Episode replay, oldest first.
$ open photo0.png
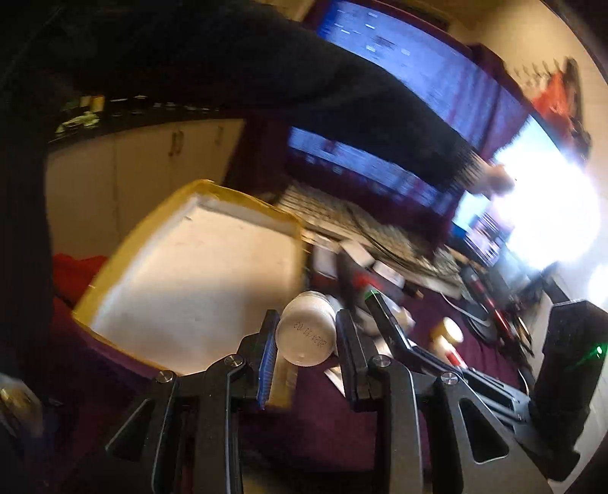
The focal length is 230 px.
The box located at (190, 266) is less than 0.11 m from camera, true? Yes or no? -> No
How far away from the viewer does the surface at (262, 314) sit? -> About 0.242 m
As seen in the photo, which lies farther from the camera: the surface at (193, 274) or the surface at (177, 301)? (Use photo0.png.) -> The surface at (193, 274)
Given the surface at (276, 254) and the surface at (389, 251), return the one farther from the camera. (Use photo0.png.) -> The surface at (389, 251)
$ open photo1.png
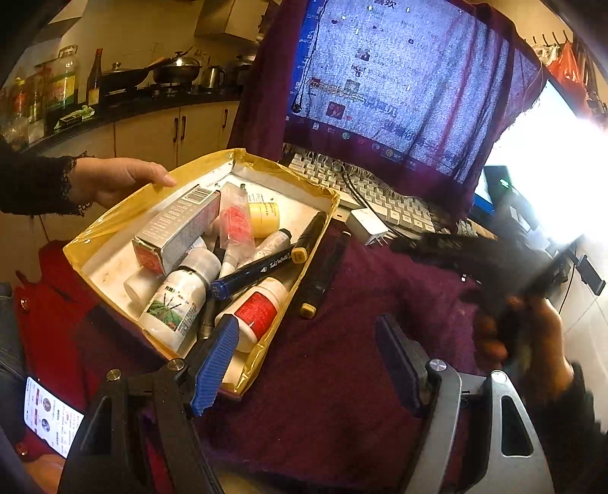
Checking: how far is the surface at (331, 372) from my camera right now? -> About 0.165 m
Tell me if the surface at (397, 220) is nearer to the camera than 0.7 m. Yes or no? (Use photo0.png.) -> Yes
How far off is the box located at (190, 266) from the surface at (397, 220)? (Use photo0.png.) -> About 0.379 m
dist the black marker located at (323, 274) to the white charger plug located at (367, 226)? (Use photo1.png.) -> About 0.114 m
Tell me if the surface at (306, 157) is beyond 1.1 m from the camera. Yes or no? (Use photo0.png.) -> No
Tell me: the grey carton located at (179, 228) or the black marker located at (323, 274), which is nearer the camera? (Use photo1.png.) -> The grey carton
